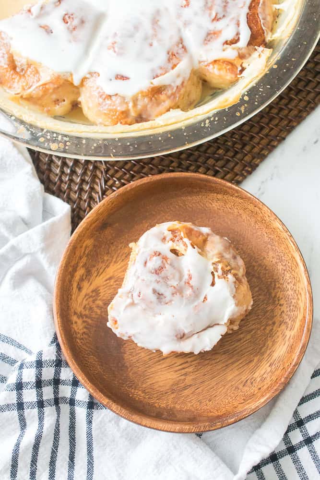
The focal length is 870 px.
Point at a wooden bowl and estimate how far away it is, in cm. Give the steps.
Pixel: (183, 375)
Edge pixels: (79, 227), (282, 386)
Size in pixels = √((282 - 79)² + (386 - 227)²) = 258 px
Actual size ≈ 17.4 cm
Distance from the camera = focal length · actual size / size in pixels = 870 · 17.4 / 258 = 58.7 cm
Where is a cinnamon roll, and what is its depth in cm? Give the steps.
Pixel: (181, 290)
Edge pixels: (114, 332), (237, 253)
Size in pixels = √((237 - 114)² + (332 - 253)²) = 146 px
Actual size ≈ 9.4 cm
Distance from the camera = focal length · actual size / size in pixels = 870 · 9.4 / 146 = 56.0 cm
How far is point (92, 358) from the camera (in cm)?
58.8
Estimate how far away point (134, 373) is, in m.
0.59
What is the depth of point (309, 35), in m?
0.56
